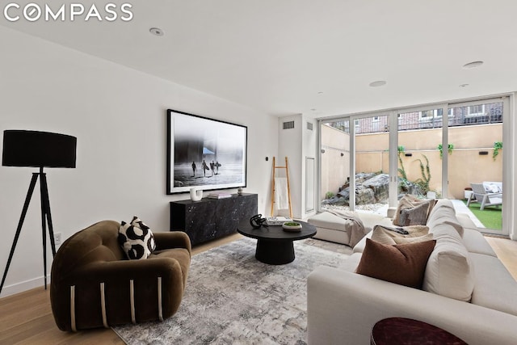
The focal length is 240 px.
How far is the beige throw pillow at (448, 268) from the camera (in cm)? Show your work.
Opposite edges: (445, 235), (445, 296)
Actual size ≈ 32.2 cm
Apparent size = 296 - 235 = 61 px
Distance = focal length · actual size / apparent size = 240 · 32.2 / 61 = 126.7 cm
